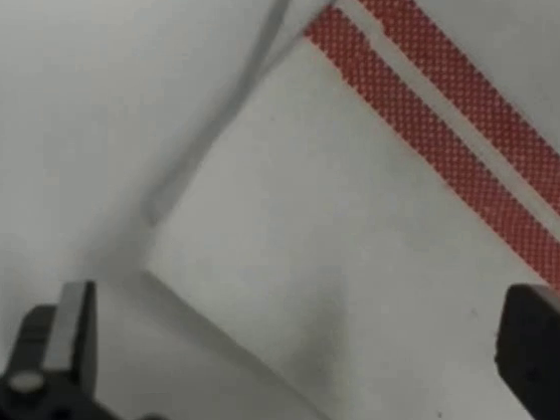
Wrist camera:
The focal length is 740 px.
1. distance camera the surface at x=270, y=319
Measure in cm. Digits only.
20.6
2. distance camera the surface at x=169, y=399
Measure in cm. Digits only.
21.3
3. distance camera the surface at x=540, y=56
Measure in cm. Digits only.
19.8
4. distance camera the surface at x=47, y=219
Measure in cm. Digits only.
19.6
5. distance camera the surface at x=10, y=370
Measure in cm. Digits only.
11.7
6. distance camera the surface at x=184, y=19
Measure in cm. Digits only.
18.8
